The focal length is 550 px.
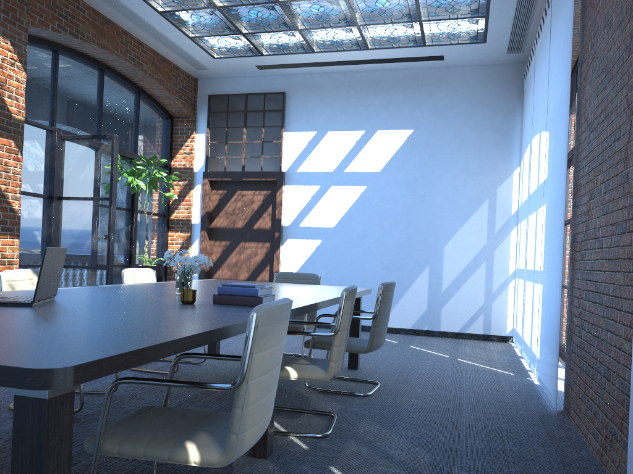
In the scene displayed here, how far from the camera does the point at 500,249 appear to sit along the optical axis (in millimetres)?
7872

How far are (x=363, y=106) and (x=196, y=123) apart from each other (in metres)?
2.82

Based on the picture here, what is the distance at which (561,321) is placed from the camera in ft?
23.7

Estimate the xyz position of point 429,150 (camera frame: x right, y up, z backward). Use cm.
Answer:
(168, 161, -814)

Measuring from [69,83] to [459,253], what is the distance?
5.74 metres

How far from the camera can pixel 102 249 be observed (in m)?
6.56

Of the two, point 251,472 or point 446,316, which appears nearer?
point 251,472

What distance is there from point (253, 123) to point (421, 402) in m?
5.92

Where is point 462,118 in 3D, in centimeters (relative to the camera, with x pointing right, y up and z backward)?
(214, 206, -802)

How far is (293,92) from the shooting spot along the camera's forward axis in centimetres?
871

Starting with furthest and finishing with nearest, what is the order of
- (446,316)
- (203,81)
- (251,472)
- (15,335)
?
(203,81), (446,316), (251,472), (15,335)

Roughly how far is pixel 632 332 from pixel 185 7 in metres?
6.01

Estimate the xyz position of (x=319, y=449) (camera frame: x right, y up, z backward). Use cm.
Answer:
(2, -109, -313)

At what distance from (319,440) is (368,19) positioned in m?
5.26

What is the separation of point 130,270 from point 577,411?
387 cm

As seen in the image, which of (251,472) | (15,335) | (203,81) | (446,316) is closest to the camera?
(15,335)

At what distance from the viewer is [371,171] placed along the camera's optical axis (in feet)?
27.5

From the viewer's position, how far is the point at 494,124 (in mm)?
7911

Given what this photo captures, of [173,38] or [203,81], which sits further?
[203,81]

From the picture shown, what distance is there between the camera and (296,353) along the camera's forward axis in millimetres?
6224

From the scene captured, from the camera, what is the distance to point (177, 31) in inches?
284

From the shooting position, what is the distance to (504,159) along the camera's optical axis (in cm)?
787

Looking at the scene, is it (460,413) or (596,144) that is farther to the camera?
(460,413)
